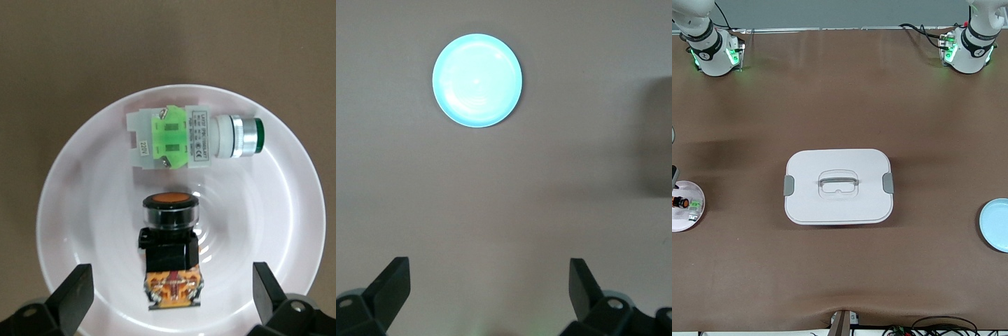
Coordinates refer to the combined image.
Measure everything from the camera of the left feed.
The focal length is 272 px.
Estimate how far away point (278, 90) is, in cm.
18.9
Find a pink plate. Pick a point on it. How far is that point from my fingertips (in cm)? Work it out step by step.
Where the fingertips would meet: at (172, 267), depth ≈ 16.4 cm
Pink plate: at (77, 203), depth ≈ 17.4 cm
Forward = object depth - fingertip depth = 17.4 - 16.4 = 1.0 cm
Right of the fingertips ≈ -6.2 cm
Down from the fingertips ≈ -3.8 cm
Total distance = √(forward² + right² + down²) = √(1.0² + (-6.2)² + (-3.8)²) = 7.3 cm
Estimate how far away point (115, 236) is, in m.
0.18
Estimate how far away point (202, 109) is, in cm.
15.6
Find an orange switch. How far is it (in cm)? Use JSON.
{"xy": [169, 253], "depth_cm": 15.9}
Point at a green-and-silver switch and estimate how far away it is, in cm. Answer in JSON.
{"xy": [189, 137], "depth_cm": 15.6}
